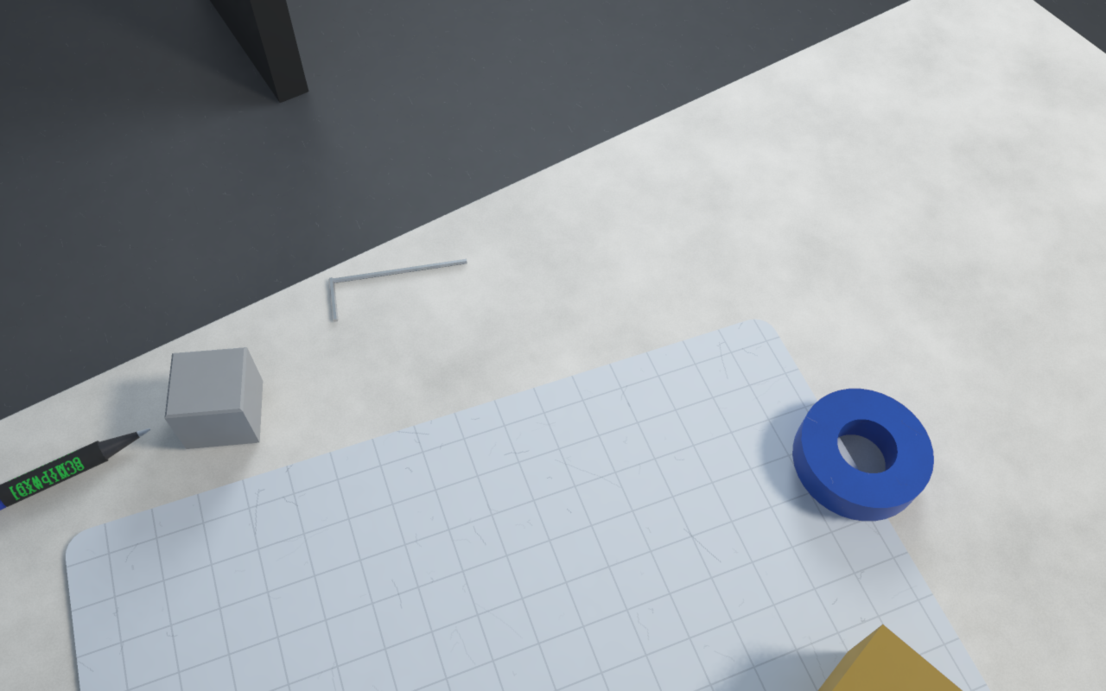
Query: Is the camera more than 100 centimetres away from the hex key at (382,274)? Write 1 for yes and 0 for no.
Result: 0
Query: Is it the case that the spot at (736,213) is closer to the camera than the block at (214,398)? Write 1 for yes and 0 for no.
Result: 0
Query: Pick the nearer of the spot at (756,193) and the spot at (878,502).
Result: The spot at (878,502)
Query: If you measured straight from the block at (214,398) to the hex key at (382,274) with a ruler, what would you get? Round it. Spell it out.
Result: Thirteen centimetres
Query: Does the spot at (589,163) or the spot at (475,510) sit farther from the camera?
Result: The spot at (589,163)
